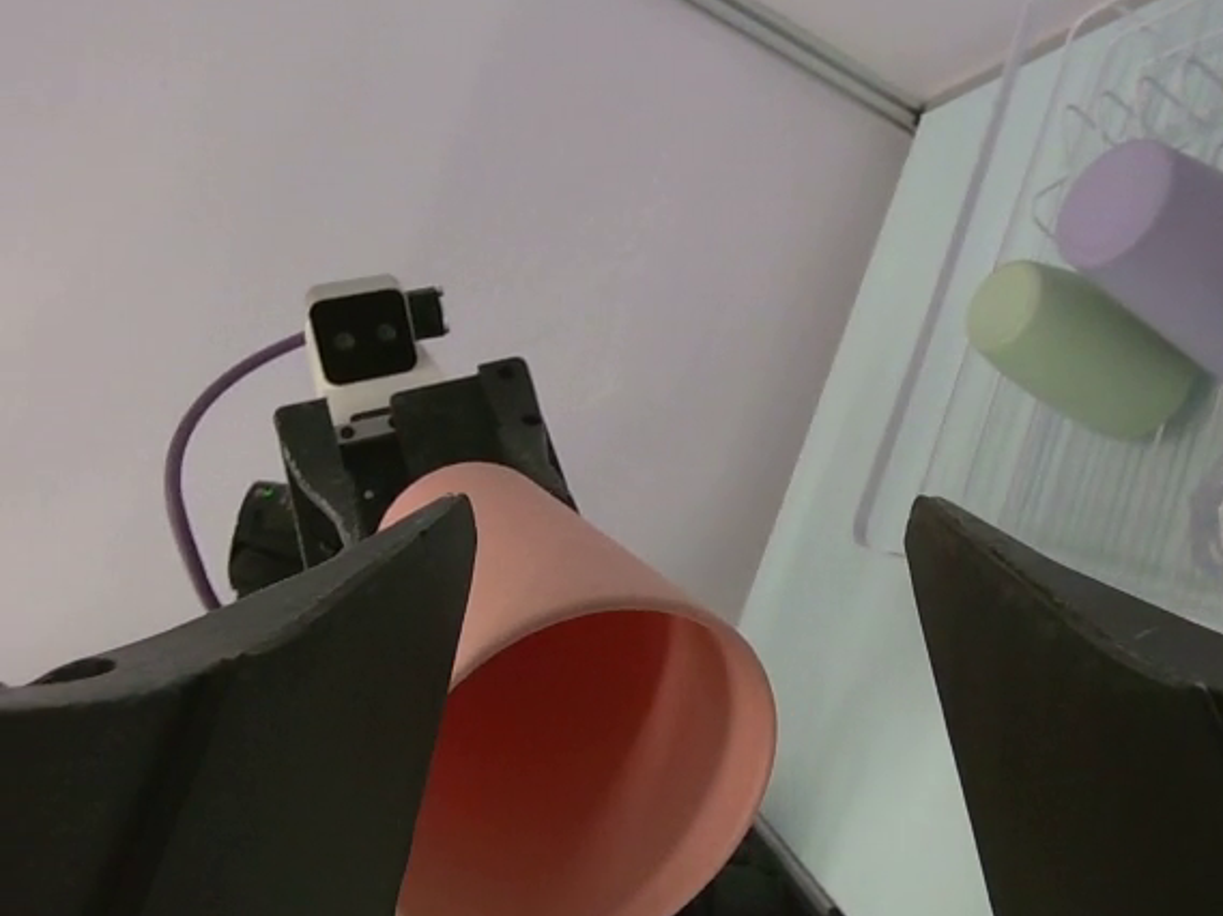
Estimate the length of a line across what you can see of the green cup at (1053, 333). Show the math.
Physical size ≈ 12.6 cm
Edges: (986, 282), (1166, 420)
Apparent size = √((1166 - 986)² + (420 - 282)²) = 227 px
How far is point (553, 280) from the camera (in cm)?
86.5
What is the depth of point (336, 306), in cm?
36.5
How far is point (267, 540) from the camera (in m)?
0.393
